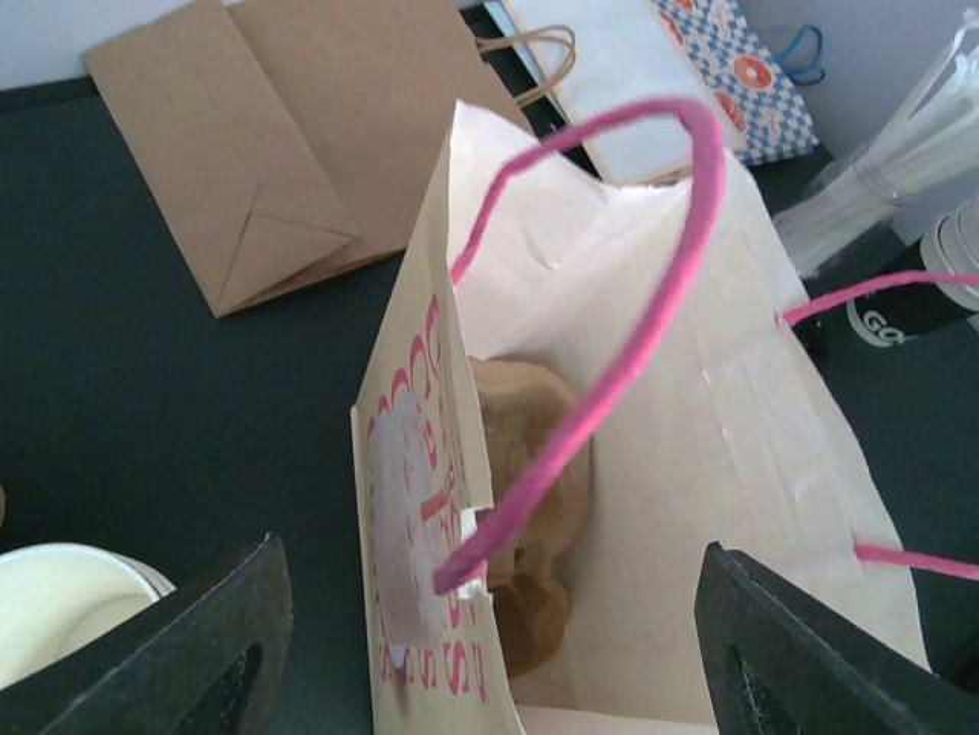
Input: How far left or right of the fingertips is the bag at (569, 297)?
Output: right 3 cm
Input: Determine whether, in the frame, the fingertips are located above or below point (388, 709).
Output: above
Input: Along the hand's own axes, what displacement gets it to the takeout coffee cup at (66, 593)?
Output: left 19 cm, then down 13 cm, then forward 12 cm
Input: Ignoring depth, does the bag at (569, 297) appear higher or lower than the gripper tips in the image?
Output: higher
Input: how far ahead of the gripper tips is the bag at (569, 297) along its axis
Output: 20 cm
